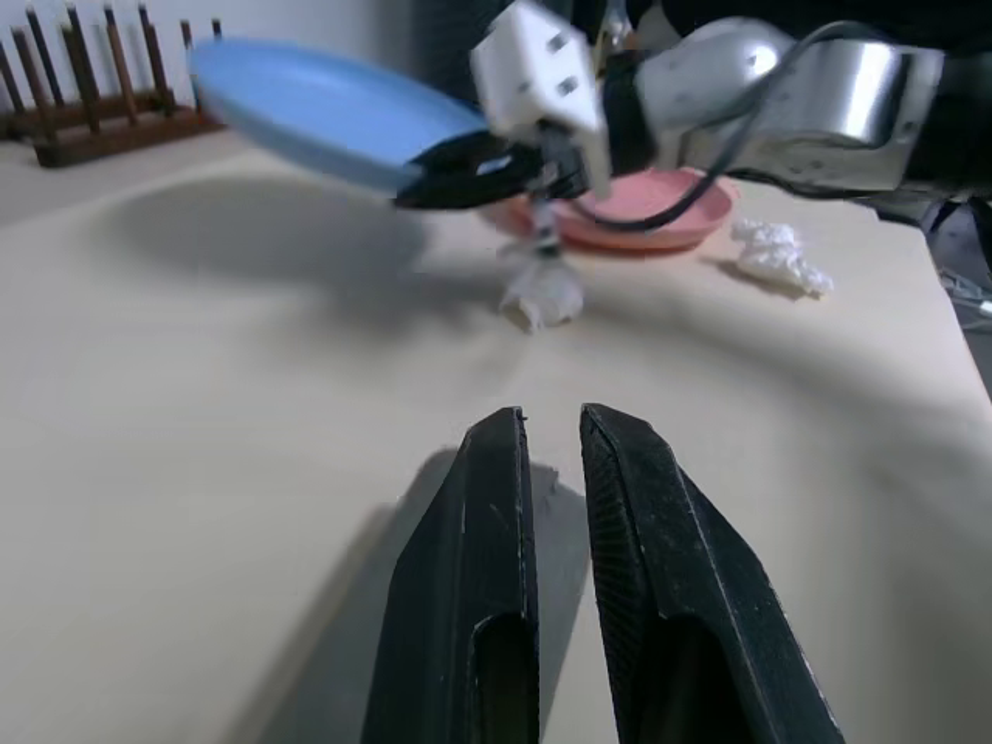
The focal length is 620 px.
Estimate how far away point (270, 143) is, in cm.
29.4
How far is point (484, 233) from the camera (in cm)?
45.5
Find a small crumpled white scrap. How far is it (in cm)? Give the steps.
Position in the image: (781, 256)
Endpoints: (773, 284), (792, 228)
Size in the image = √((792 - 773)² + (284 - 228)²) = 59 px
True size ≈ 4.3 cm
Depth = focal length · true size / size in the image = 620 · 4.3 / 59 = 45.2 cm
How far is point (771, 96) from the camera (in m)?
0.272
